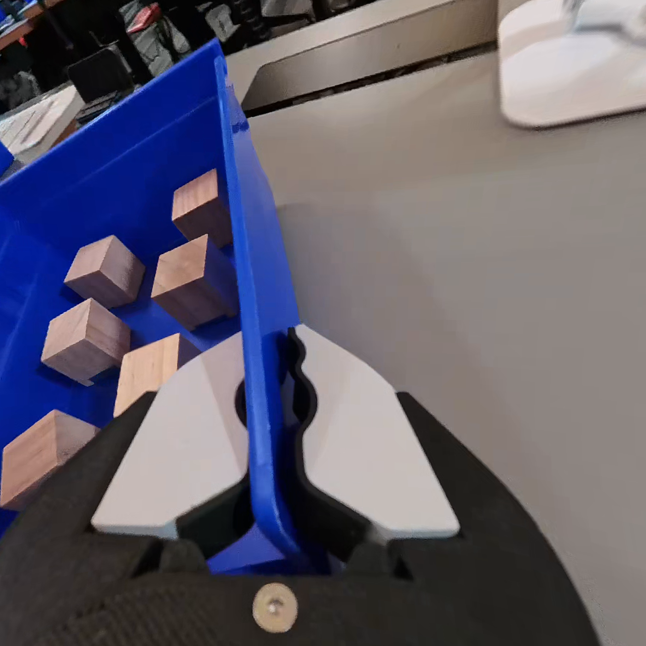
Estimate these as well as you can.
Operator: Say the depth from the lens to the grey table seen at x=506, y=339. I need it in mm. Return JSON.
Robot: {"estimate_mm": 198}
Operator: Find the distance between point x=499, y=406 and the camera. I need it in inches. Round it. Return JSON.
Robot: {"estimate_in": 7}
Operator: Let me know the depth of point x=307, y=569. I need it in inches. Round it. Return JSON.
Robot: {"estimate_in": 3}
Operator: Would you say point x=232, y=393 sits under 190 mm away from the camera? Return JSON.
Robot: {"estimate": true}
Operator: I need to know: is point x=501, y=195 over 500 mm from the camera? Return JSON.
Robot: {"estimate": false}
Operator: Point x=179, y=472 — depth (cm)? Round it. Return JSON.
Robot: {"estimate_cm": 7}
